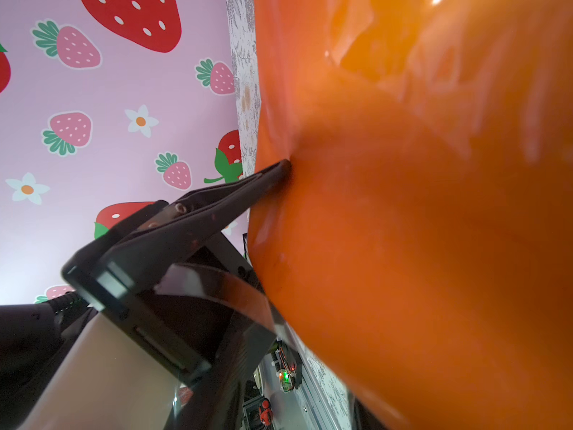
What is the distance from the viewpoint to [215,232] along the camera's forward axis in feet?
0.365

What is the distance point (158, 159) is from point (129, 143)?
0.065 m

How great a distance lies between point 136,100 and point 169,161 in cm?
13.6

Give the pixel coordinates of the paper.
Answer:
[440,223]

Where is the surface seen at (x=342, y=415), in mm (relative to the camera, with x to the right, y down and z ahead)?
(68, 225, 291)

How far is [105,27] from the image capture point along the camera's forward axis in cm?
48.8

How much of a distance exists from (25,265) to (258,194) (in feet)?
2.461

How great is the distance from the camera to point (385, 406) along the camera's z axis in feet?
0.204

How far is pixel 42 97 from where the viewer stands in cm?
48.8

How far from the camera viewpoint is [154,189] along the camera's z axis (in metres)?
0.622

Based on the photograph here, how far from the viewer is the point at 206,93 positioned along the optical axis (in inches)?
23.38

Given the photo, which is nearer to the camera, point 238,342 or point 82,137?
point 238,342

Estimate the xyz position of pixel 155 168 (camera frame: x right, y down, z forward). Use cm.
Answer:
(-32.3, -10.7, 60.7)

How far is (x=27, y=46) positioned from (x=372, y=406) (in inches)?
28.47

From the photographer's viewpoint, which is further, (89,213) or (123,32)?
(89,213)

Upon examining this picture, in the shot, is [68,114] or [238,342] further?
[68,114]

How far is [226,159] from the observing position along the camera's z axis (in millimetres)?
664

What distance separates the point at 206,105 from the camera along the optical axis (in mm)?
603
